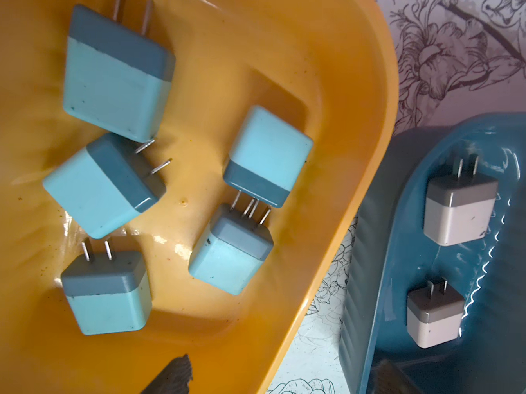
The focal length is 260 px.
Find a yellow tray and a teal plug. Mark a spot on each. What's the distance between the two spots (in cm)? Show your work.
Yellow tray: pixel (298, 55), depth ≈ 16.0 cm
Teal plug: pixel (105, 281), depth ≈ 16.1 cm
Offset in the image plane ≈ 17.5 cm
Depth offset = 16.1 − 16.0 = 0.1 cm
Distance = √(offset in the image plane² + depth offset²) = √(17.5² + 0.1²) = 17.5 cm
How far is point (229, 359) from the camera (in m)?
0.20
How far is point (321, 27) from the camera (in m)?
0.13
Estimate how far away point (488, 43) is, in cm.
18.0
